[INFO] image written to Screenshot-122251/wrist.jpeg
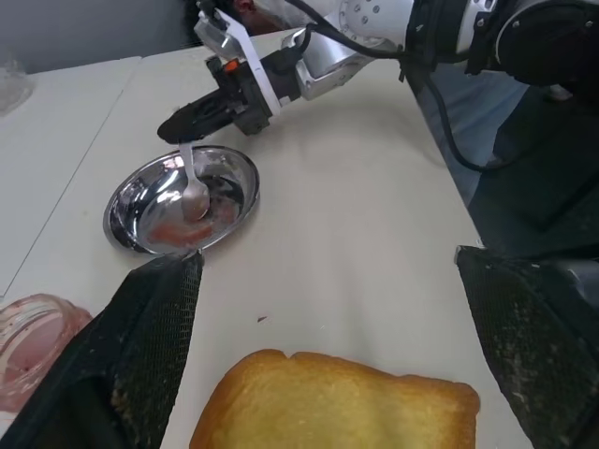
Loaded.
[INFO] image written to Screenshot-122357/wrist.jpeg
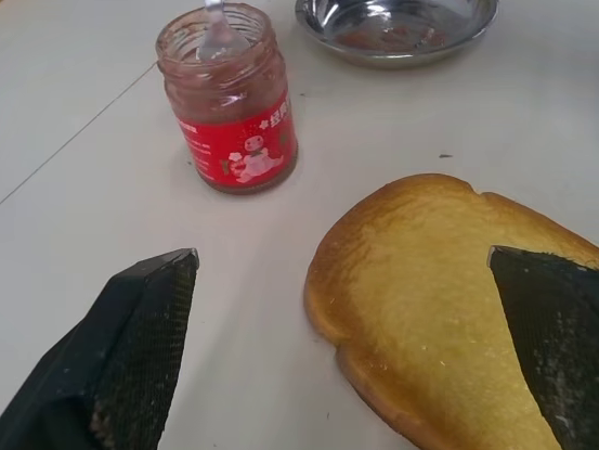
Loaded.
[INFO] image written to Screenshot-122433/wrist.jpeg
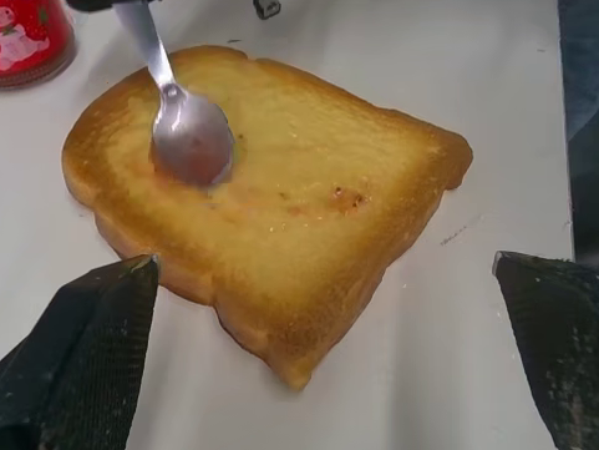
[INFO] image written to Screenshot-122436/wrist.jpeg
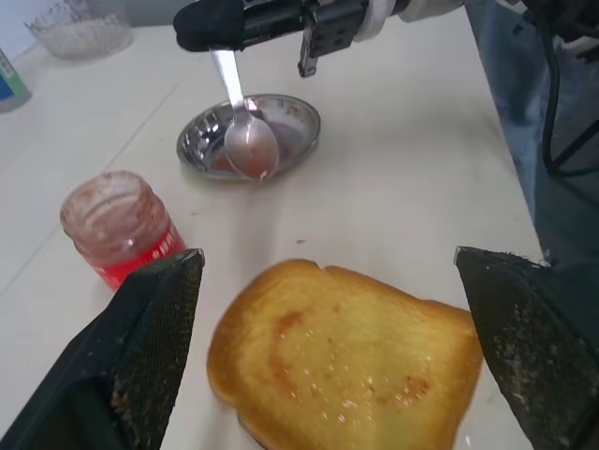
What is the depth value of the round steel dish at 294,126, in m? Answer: approx. 0.373 m
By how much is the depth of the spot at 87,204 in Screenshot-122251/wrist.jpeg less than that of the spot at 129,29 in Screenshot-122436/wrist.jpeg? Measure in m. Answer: 0.280 m
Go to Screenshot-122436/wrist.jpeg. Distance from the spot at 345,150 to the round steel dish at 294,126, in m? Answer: approx. 0.061 m
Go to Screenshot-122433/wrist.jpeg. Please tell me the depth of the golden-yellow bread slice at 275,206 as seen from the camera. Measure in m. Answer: approx. 0.167 m
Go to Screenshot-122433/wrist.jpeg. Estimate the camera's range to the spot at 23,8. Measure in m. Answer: approx. 0.212 m
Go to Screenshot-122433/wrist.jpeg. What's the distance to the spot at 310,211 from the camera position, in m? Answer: approx. 0.165 m
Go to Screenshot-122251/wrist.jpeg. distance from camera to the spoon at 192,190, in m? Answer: approx. 0.352 m
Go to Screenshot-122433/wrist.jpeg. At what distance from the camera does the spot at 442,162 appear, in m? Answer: approx. 0.181 m
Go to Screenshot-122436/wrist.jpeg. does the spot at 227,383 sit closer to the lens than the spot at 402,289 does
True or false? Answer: true
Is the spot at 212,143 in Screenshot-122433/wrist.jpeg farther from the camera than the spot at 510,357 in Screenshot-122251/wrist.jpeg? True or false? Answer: true
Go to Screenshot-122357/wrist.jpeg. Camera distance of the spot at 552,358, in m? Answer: approx. 0.076 m
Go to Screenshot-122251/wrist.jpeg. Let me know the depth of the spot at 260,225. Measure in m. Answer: approx. 0.315 m
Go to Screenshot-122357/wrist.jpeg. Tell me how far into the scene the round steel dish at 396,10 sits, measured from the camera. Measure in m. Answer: approx. 0.329 m
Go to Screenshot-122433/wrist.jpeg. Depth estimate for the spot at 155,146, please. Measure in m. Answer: approx. 0.173 m
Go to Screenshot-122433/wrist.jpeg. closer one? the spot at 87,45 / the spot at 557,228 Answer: the spot at 557,228
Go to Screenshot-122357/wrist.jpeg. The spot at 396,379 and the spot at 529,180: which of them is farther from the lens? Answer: the spot at 529,180
